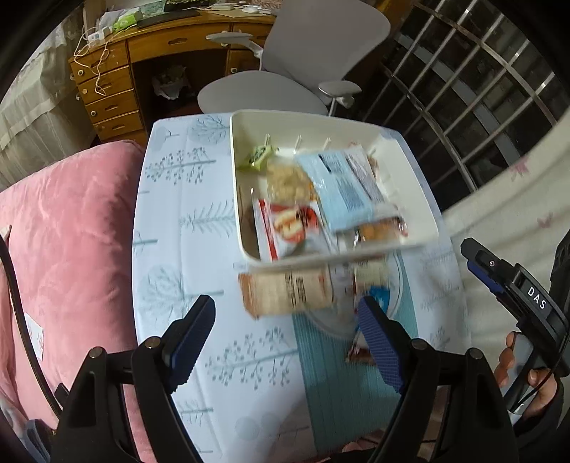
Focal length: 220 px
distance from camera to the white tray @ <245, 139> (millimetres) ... 350
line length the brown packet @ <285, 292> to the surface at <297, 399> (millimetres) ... 160
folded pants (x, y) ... no folded pants in view
